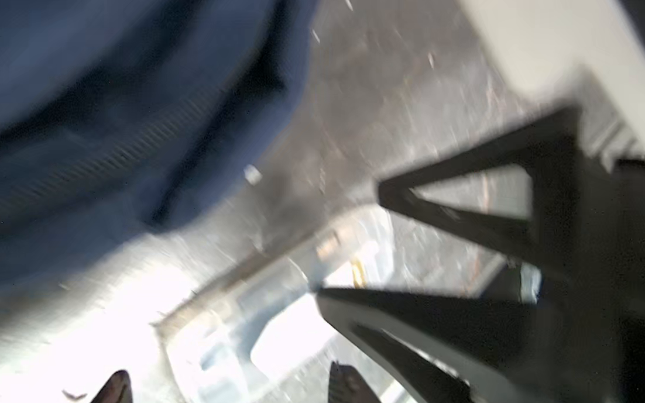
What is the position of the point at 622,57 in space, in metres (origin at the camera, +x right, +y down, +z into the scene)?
(0.050, -0.024, 0.080)

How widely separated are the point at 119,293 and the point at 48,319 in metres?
0.026

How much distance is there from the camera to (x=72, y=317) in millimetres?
134

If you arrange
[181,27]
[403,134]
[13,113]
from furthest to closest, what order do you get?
[403,134], [181,27], [13,113]

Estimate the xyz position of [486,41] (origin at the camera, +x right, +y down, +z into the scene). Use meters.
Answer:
(0.032, -0.031, 0.087)

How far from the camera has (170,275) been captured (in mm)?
161

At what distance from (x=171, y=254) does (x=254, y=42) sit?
9.3cm

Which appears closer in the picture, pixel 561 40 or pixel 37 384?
pixel 561 40

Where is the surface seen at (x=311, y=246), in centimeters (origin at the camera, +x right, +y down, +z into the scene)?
(-0.8, 2.2, 21.4)

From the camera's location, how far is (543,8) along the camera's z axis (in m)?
0.079

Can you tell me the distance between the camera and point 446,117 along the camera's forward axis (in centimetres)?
29.6

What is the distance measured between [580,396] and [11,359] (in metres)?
0.163

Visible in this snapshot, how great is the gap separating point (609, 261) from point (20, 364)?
0.178 metres

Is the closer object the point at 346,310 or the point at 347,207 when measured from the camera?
the point at 346,310

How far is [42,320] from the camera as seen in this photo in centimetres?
12.7

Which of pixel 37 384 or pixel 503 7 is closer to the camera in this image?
pixel 503 7

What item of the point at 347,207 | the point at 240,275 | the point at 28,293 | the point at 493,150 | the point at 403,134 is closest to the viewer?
the point at 28,293

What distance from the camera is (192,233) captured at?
16.7cm

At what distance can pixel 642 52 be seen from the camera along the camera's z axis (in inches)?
3.09

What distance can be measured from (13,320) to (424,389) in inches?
5.62

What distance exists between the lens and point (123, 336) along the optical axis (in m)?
0.148

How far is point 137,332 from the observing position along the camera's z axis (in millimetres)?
152

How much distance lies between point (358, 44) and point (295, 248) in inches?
4.61
